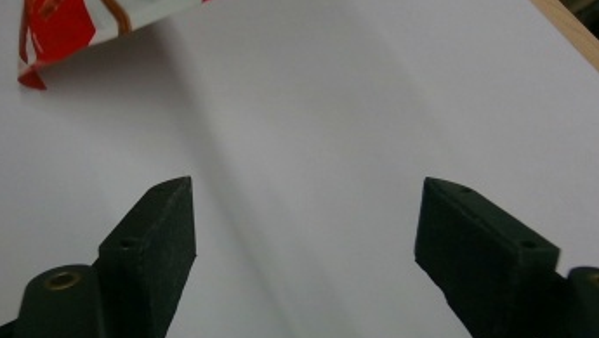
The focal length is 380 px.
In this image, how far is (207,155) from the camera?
0.200 meters

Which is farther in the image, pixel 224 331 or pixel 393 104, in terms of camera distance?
pixel 393 104

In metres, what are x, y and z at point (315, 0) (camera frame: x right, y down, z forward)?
(0.011, -0.125, 0.284)

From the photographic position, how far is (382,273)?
199 millimetres

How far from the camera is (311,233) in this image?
0.198m

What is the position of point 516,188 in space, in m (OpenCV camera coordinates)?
(0.141, 0.013, 0.255)

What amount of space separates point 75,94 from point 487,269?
0.670 ft

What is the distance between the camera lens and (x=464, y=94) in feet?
0.929

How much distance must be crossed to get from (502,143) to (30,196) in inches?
11.27

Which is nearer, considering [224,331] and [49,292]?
[49,292]

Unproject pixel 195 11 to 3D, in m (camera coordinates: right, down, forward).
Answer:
(-0.069, -0.104, 0.246)

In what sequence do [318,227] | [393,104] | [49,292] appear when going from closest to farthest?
[49,292] < [318,227] < [393,104]

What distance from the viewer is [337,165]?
22.2 centimetres

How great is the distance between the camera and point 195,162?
196mm

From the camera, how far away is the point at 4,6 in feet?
0.674

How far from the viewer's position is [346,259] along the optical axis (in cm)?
19.7

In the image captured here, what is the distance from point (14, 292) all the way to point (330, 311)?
0.454 feet

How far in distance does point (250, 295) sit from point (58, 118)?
0.132 metres

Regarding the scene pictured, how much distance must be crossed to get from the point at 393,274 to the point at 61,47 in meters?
0.196

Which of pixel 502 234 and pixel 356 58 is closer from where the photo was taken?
pixel 502 234

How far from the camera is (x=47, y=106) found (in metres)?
0.186

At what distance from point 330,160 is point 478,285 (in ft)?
0.474

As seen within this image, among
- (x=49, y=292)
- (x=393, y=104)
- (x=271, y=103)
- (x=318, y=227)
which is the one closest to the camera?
(x=49, y=292)
